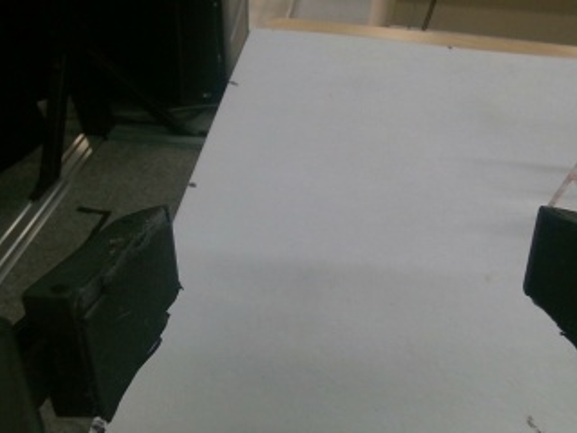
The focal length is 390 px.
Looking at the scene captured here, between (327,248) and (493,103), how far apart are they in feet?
0.71

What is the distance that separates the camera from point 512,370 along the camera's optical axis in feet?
0.49

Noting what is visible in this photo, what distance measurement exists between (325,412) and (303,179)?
5.06 inches

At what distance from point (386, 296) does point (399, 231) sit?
4.2 centimetres

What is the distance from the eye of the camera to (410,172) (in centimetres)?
23.8

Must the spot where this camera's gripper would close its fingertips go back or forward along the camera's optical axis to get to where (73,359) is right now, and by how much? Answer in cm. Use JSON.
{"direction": "back", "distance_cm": 4.8}

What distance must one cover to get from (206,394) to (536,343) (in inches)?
5.32

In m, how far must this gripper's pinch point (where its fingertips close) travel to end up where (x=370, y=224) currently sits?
0.10

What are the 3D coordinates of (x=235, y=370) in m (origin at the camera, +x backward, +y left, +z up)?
(-0.147, 0.020, -0.057)

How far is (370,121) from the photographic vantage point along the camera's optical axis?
0.28 m

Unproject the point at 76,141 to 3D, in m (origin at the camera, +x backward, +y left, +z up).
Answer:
(-1.368, 0.719, 0.255)

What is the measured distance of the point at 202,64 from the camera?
1.37 meters

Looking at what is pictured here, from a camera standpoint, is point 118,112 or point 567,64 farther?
point 118,112

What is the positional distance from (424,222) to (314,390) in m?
0.11

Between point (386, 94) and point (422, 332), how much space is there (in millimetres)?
208

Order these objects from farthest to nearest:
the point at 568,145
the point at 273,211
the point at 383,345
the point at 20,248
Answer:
the point at 20,248 → the point at 568,145 → the point at 273,211 → the point at 383,345

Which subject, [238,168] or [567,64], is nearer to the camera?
[238,168]

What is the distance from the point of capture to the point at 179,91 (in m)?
1.38

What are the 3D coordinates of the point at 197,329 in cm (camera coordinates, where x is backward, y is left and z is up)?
(-15.8, 3.6, -4.5)

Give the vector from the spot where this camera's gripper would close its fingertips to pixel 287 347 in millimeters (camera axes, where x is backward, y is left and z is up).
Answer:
(-43, 16, -50)

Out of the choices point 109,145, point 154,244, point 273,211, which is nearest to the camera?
point 154,244

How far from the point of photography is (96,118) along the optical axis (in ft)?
4.44

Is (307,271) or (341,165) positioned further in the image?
(341,165)

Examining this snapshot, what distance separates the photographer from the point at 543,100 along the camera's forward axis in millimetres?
319

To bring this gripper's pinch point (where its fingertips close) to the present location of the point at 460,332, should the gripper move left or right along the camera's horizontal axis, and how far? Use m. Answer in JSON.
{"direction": "right", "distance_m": 0.057}

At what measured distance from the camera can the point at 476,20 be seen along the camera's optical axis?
1.39 m

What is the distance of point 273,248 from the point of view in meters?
0.19
